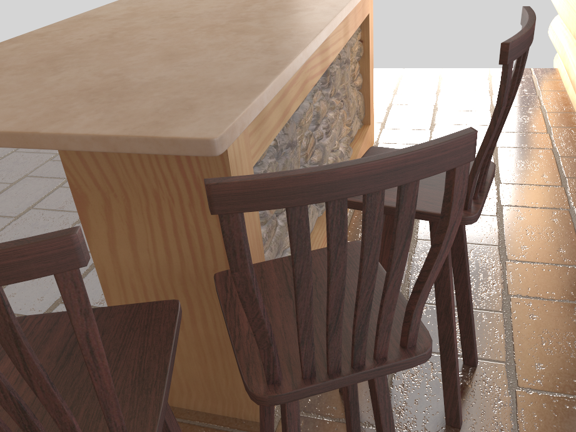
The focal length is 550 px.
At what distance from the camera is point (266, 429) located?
155 centimetres

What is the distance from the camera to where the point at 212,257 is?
1.66 metres

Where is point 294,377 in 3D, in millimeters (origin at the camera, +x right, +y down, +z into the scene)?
(12, 305, 1047)

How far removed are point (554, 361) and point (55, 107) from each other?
1955mm

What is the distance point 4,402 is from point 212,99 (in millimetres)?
730

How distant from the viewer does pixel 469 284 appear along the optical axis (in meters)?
1.94

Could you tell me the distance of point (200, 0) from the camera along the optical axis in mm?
2462

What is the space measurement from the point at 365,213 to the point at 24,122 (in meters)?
0.83

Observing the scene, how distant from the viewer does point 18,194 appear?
12.5 ft

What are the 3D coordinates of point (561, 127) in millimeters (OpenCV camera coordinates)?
(1985, -639, 4006)

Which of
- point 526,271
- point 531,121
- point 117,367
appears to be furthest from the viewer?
point 531,121

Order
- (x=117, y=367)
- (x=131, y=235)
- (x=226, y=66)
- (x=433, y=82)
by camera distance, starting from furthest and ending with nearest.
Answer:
1. (x=433, y=82)
2. (x=131, y=235)
3. (x=226, y=66)
4. (x=117, y=367)

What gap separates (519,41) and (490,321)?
1.43 m

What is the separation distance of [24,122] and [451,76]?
15.4 feet

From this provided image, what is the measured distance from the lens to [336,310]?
93cm

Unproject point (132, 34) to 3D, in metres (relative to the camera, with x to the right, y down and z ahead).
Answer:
(-0.54, -0.64, 1.94)

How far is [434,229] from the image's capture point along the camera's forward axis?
64.2 inches

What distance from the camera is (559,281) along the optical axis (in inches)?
100.0

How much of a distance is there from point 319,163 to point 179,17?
936 mm

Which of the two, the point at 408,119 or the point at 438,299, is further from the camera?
the point at 408,119

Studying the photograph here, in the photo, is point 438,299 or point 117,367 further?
point 438,299

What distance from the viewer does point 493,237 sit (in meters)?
2.88

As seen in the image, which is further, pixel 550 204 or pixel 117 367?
pixel 550 204
